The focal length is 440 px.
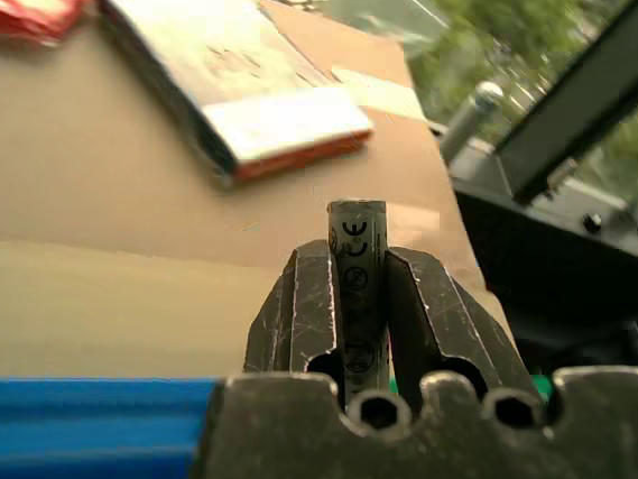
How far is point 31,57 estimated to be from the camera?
30.1 cm

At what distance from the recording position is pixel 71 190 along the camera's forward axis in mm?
256

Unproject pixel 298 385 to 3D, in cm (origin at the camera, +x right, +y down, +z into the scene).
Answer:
(-0.3, 2.0, 6.0)

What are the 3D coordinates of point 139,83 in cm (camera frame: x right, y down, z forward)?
(-13.3, -11.6, 33.1)

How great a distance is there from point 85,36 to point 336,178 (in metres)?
0.217

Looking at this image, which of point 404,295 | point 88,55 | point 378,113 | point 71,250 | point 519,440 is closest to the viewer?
point 519,440

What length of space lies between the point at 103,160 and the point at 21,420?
16.3cm

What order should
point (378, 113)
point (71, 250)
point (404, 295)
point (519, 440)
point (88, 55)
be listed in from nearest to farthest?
point (519, 440)
point (404, 295)
point (71, 250)
point (88, 55)
point (378, 113)

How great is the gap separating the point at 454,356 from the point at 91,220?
0.238 metres

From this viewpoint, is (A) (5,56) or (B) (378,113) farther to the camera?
(B) (378,113)

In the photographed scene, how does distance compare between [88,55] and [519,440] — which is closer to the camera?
[519,440]

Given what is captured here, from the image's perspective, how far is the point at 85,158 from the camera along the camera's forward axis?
27.3 cm

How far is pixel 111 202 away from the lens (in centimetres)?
26.1

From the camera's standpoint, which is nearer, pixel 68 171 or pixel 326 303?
pixel 326 303

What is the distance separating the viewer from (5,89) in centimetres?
27.8

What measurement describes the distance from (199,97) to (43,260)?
151mm

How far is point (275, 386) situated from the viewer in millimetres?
60

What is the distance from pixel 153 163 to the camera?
291 mm

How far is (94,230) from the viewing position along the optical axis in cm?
24.6

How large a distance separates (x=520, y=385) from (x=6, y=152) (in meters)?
0.290

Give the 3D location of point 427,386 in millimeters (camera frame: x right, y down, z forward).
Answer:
(15, 21, 62)

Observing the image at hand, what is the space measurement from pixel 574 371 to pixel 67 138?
29.9 cm

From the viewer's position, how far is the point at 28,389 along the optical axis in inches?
6.45
